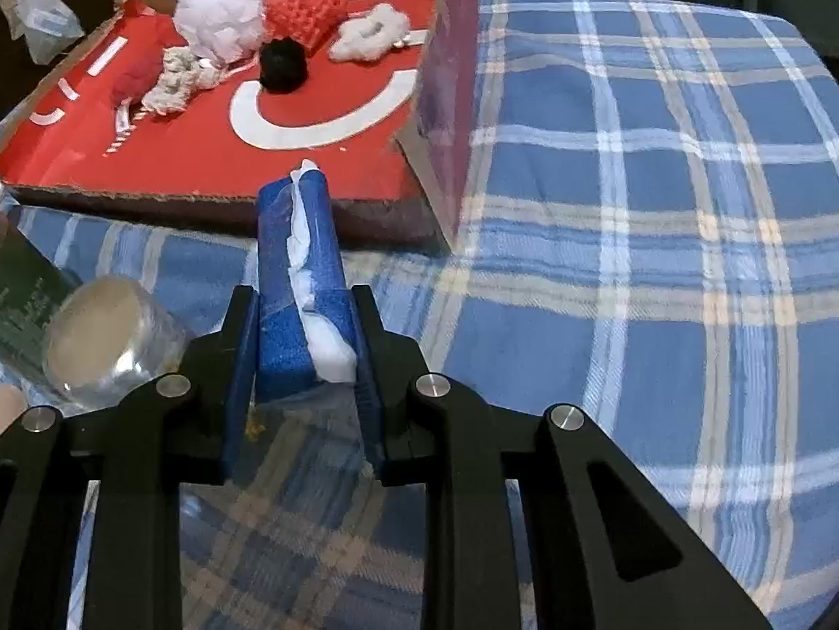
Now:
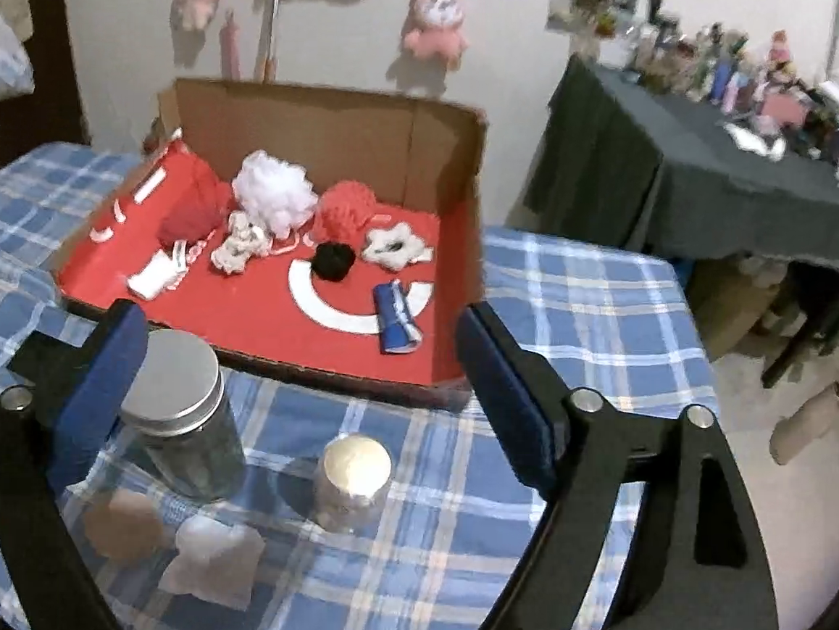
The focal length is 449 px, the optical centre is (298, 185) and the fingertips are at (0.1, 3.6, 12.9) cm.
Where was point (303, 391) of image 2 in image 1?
[198, 238]
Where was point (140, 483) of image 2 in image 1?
[16, 375]
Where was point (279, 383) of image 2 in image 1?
[170, 231]
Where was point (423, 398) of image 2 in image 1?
[370, 233]
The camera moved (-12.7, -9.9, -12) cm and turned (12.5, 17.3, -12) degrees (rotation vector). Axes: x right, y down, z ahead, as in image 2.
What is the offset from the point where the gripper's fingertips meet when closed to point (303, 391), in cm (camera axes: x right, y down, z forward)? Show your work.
Match in image 1: (198, 238)
Lens distortion: small
Without the rotation = (198, 238) rotated by (-12.5, -17.3, 12) degrees = (9, 313)
Parallax in x = 9 - 303 = -294 px
Pixels from centre = 9 - 298 = -289 px
Depth = (focal length * move right - pixels from centre * move ahead) / parallax = (449 * (-12.7) - (-289) * (-12)) / (-294) = (-5702.3 - 3468) / (-294) = -9170.3 / (-294) = 31.2 cm
Right of the camera: about 0.4 cm
Down from the camera: about 15.5 cm
From the fingertips = (right, down, depth) - fingertips = (0.4, 15.5, 31.2) - (0.1, 3.6, 12.9) = (0.3, 11.9, 18.3) cm
Is that point where the fingertips would close? no
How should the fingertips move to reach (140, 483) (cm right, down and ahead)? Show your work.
Match in image 1: (16, 375)
Lens distortion: too large to triangulate
Depth by eye: about 24.4 cm
Right of the camera: about -10.9 cm
Down from the camera: about 20.5 cm
From the fingertips = (right, down, depth) - fingertips = (-10.9, 20.5, 24.4) - (0.1, 3.6, 12.9) = (-11.0, 16.9, 11.5) cm
Is that point where the fingertips would close? no
